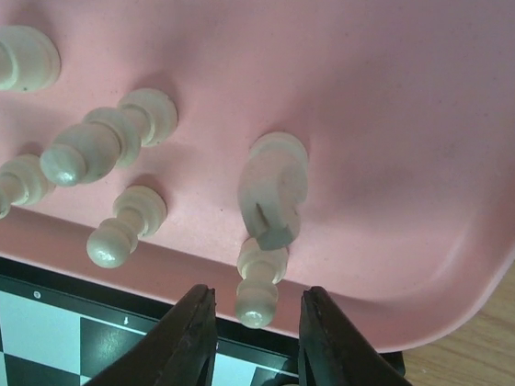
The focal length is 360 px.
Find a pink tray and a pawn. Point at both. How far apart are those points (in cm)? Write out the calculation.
Pink tray: at (405, 67), depth ≈ 9.0 cm
Pawn: at (139, 210), depth ≈ 10.7 cm
Gap across the image ≈ 8.1 cm
Depth gap = 10.7 − 9.0 = 1.7 cm
Total distance = √(gap across the image² + depth gap²) = √(8.1² + 1.7²) = 8.3 cm
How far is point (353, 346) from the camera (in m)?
0.061
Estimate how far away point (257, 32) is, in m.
0.091
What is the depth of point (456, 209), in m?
0.103
